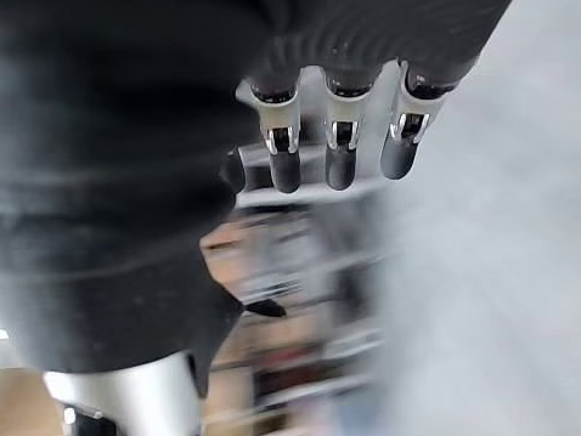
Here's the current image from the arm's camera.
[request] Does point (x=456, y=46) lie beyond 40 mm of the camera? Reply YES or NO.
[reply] YES
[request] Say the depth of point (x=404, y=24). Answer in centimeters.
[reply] 6.2 cm
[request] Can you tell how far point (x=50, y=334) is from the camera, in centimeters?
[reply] 8.9 cm
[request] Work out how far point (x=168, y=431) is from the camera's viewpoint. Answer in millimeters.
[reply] 135 mm
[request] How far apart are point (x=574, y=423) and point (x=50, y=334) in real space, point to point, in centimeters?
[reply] 95.1 cm
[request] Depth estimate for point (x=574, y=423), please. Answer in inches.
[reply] 26.7 in
